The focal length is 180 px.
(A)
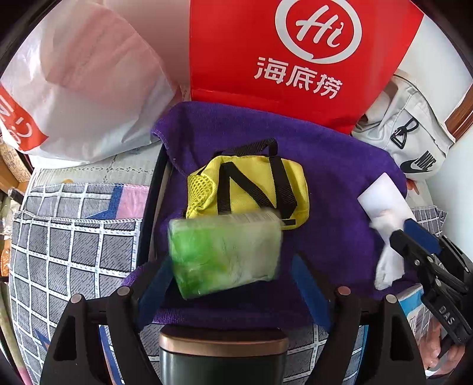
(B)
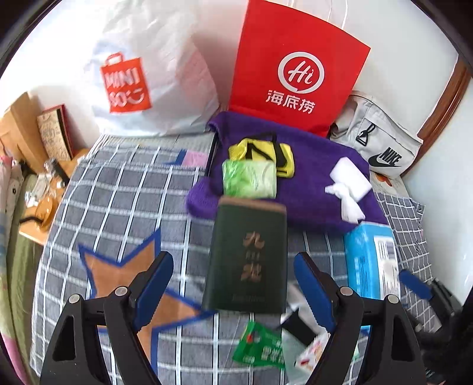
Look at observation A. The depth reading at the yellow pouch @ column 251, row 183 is 15.3 centimeters.
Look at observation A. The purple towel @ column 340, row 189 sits 20.1 centimeters from the camera.
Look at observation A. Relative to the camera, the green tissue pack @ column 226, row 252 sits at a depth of 10.4 centimeters.
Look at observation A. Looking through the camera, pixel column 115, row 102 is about 11.3 centimeters away.
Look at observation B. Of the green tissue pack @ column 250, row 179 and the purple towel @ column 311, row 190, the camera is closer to the green tissue pack.
